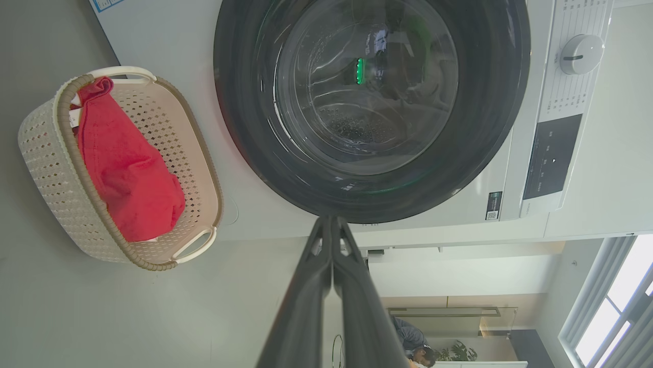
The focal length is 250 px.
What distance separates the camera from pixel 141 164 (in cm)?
39.4

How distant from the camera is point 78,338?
1.265ft

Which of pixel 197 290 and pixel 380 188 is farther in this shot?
pixel 197 290

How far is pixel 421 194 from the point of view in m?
0.47

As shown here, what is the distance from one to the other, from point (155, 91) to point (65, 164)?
0.23 m

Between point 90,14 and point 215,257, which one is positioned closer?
point 90,14

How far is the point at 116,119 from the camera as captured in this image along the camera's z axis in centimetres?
35.9

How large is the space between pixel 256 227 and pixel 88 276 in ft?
1.07

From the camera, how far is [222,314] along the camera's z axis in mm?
807

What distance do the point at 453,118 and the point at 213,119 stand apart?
451mm

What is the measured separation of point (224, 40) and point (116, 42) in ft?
0.66

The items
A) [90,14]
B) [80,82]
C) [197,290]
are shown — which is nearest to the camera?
[80,82]

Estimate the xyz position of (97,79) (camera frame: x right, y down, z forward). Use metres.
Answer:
(-0.281, -0.142, 0.288)

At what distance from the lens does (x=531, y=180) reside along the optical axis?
1.606 feet

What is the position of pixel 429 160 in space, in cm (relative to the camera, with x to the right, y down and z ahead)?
(18.8, -6.4, 46.1)

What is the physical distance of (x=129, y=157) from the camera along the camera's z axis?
376 mm

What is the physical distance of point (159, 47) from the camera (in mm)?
423

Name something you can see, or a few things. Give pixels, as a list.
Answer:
- person (413, 343)
- window (612, 307)
